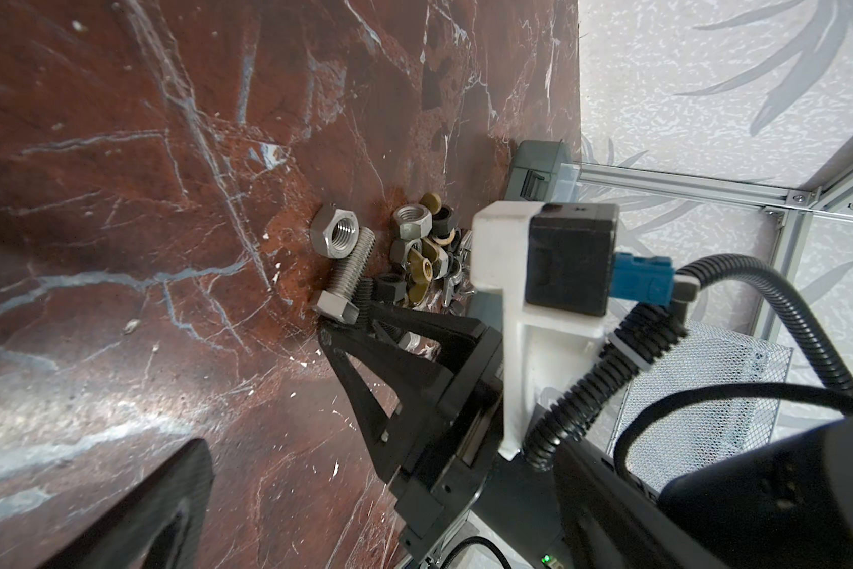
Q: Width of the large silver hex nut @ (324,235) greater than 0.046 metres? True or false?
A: False
